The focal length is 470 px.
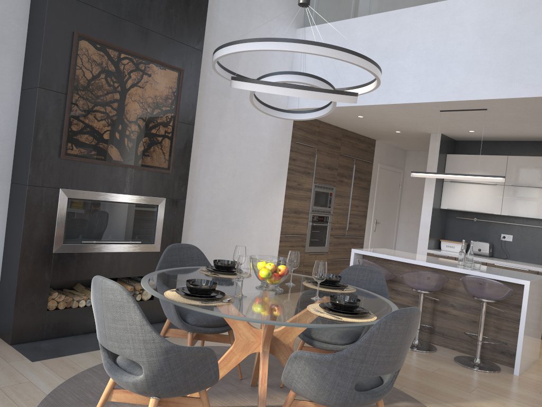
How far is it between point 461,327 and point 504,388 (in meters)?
0.93

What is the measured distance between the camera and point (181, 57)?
4.43 m

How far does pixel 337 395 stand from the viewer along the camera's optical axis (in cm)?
213

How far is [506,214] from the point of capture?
20.5 ft

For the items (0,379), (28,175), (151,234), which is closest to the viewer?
(0,379)

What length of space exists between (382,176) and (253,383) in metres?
5.70

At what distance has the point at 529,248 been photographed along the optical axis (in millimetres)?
6332

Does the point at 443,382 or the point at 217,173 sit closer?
the point at 443,382

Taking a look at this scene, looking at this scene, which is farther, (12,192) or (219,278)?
(12,192)

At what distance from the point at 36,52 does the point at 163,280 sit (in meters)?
2.13

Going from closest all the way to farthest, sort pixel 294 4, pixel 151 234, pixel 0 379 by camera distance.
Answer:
pixel 0 379
pixel 151 234
pixel 294 4

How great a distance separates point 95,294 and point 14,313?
6.13 ft

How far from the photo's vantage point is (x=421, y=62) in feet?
16.3

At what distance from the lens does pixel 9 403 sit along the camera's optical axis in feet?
8.68

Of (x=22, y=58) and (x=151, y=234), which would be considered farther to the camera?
(x=151, y=234)

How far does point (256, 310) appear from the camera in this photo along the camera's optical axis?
2261 millimetres

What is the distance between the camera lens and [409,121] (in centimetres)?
600

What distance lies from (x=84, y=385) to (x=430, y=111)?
14.3 ft

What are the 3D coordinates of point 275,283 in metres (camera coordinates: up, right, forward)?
(-0.47, 0.03, 2.76)

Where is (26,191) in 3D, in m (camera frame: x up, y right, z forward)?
(0.09, -1.83, 3.51)

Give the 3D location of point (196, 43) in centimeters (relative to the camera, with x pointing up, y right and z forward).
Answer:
(154, -72, 454)

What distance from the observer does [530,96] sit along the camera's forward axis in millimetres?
4270

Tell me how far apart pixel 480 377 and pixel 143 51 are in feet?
13.3
